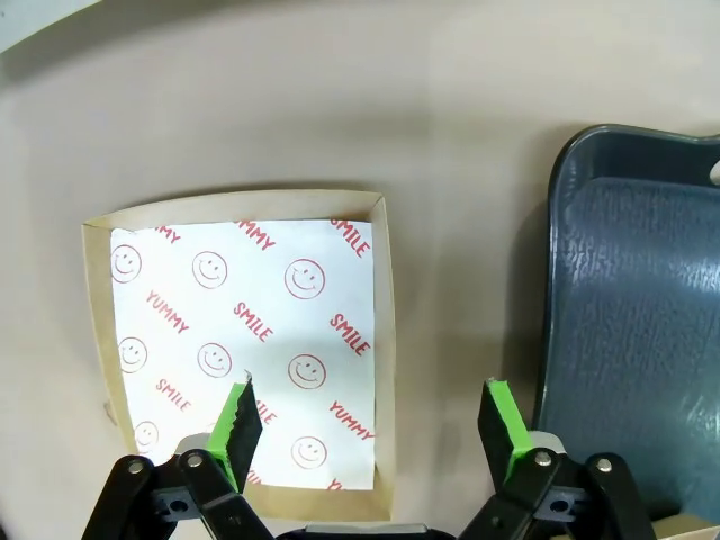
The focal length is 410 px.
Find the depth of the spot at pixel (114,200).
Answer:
17.1 cm
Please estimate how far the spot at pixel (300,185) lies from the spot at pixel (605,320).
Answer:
14.9 cm
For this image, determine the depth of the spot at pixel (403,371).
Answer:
17.8 cm
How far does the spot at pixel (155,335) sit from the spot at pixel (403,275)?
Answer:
12.0 cm
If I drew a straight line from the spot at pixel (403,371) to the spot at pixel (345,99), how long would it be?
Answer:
12.0 cm
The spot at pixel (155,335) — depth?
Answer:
17.7 cm
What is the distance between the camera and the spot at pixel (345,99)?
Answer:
15.7 cm
